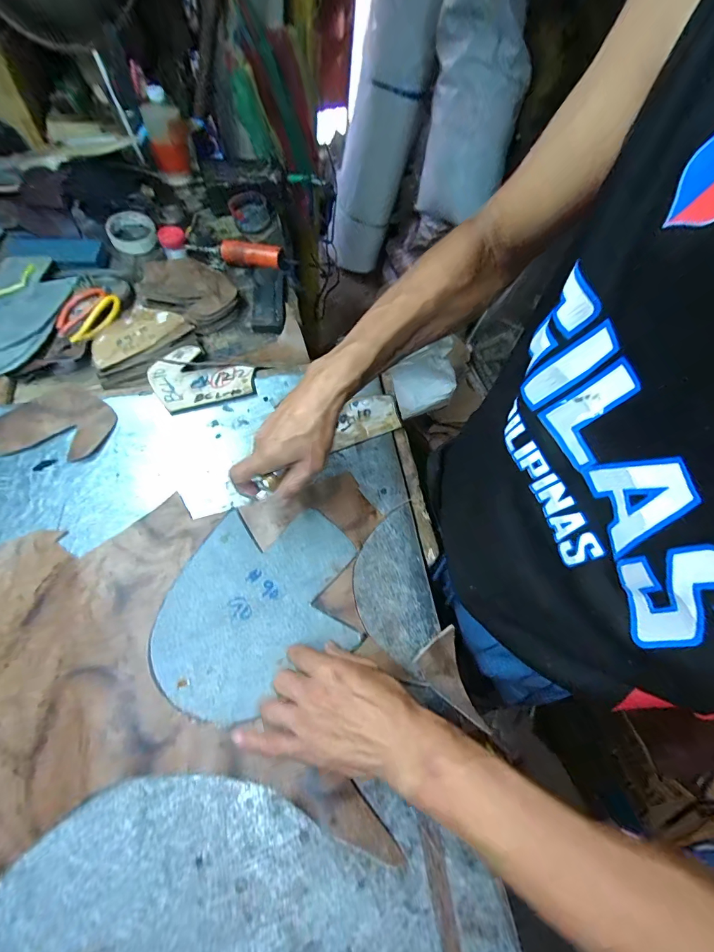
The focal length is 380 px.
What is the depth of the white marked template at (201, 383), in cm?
55.3
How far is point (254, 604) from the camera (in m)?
0.40
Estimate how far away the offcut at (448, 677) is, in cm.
37.7
